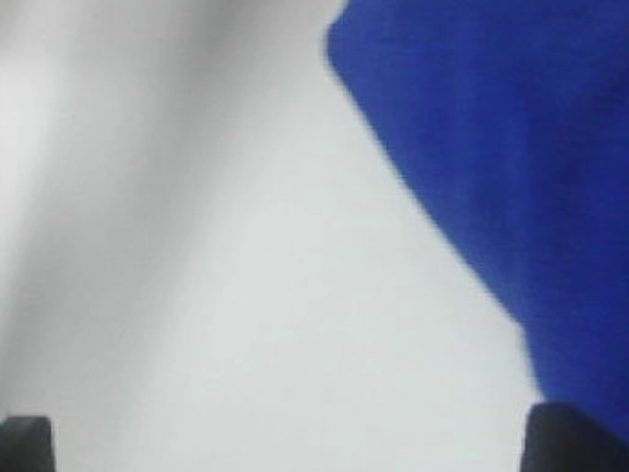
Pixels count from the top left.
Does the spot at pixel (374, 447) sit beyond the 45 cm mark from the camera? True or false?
false
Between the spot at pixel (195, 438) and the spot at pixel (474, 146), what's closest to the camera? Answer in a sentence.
Of the spot at pixel (195, 438) and the spot at pixel (474, 146), nearest the camera position is the spot at pixel (474, 146).
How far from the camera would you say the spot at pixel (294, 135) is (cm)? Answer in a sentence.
The spot at pixel (294, 135) is at a depth of 30.3 cm.
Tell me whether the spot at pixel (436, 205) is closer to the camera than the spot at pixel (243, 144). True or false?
true
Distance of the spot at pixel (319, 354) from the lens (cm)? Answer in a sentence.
Seen from the camera, the spot at pixel (319, 354) lies at a depth of 30.5 cm.
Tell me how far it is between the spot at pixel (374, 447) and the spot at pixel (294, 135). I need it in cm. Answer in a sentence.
The actual distance between the spot at pixel (374, 447) and the spot at pixel (294, 135) is close to 10.5 cm.
